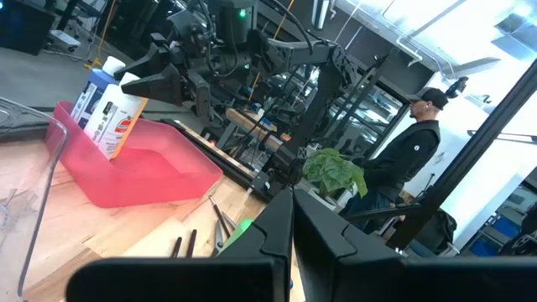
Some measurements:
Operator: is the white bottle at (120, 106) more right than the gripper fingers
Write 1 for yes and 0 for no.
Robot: 0
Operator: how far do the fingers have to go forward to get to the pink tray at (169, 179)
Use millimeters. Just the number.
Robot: 296
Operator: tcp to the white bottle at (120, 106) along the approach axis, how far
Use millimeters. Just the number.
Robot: 275
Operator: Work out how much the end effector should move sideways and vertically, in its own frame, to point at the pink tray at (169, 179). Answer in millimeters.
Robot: left by 173 / down by 133
